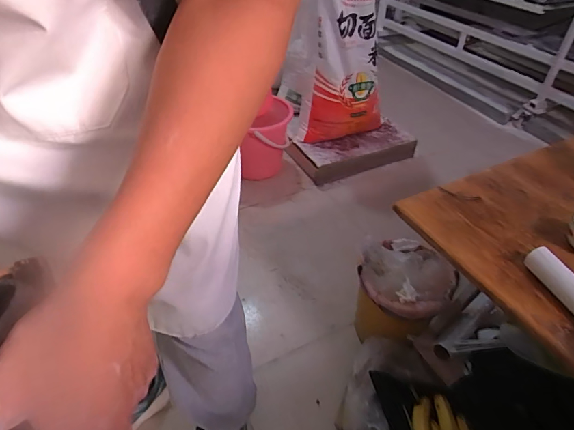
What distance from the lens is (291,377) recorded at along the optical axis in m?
0.996

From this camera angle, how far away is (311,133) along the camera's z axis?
164.9 cm

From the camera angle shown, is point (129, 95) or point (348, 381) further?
point (348, 381)

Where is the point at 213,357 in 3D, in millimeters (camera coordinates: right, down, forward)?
(-115, 224, 609)

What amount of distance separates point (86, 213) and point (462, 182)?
65.2 cm

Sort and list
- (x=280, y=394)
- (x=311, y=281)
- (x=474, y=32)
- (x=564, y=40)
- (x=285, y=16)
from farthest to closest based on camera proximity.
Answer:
(x=474, y=32) → (x=564, y=40) → (x=311, y=281) → (x=280, y=394) → (x=285, y=16)

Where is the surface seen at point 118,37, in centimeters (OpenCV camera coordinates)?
(-14.9, -15.8, 34.7)

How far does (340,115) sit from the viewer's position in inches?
61.85

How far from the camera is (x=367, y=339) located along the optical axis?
103.5 centimetres

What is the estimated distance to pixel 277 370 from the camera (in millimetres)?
1004

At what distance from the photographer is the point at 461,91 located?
2.485 metres

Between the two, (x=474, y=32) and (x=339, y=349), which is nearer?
(x=339, y=349)

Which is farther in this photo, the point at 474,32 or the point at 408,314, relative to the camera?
the point at 474,32

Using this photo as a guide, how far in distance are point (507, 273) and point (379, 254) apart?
380 mm

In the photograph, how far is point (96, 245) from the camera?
24.1 cm

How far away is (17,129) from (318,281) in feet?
3.198

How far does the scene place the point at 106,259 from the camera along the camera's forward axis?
239 mm

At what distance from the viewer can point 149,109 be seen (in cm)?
28.6

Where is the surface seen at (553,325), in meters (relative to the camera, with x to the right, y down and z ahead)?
(0.371, 0.154, 0.531)

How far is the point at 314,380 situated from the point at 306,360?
5.9 centimetres

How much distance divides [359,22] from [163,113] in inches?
51.17

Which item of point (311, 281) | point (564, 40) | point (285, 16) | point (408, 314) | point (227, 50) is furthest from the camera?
point (564, 40)

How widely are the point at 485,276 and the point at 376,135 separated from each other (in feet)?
4.160
